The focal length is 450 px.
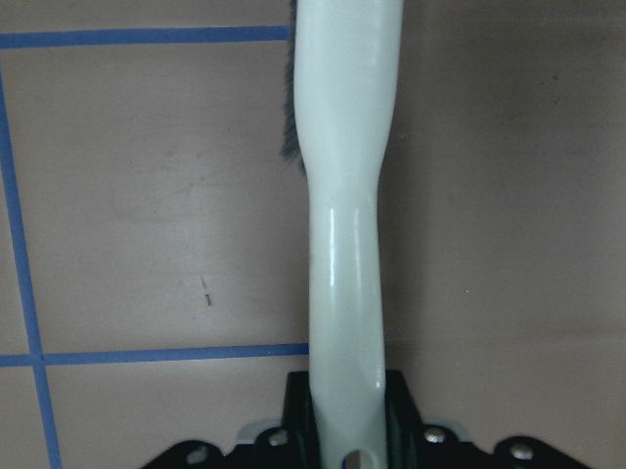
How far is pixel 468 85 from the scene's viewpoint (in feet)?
1.081

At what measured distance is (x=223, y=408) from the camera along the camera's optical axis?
1.221 feet

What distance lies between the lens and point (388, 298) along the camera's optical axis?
14.11 inches

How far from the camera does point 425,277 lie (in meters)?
0.356

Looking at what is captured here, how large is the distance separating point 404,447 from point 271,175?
24.6 centimetres

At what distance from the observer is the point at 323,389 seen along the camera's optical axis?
5.52 inches

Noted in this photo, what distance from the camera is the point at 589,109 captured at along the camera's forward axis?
0.336 meters

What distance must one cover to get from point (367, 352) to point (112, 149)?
26.9 cm

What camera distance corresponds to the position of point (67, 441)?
1.226ft

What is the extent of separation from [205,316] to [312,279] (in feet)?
0.746

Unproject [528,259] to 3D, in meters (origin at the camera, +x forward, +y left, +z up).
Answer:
(0.356, -0.167, -0.018)

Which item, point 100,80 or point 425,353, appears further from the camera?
point 425,353

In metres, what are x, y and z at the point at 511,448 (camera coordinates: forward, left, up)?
(0.106, -0.046, -0.050)

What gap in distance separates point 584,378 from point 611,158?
0.181 metres

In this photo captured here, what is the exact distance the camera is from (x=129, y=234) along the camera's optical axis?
0.342 metres

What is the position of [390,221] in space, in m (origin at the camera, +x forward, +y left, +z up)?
(0.347, -0.057, 0.012)

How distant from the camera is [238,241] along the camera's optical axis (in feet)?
1.135

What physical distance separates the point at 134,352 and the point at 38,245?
0.357 ft

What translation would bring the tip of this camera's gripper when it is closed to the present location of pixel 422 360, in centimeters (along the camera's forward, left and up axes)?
(20.9, -7.4, -4.3)

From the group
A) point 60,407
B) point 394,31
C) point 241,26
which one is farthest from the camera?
point 60,407

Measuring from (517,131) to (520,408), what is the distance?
229mm

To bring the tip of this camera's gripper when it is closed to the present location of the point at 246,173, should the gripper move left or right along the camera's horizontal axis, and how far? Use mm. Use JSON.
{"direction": "left", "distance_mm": 63}

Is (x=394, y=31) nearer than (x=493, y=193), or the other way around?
(x=394, y=31)

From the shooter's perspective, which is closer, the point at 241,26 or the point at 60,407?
the point at 241,26

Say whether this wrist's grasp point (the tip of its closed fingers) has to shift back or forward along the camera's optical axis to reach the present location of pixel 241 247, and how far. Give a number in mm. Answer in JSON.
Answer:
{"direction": "forward", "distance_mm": 187}

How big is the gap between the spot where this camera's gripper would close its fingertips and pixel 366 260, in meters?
0.052

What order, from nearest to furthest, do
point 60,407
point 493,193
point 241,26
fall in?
point 241,26, point 493,193, point 60,407
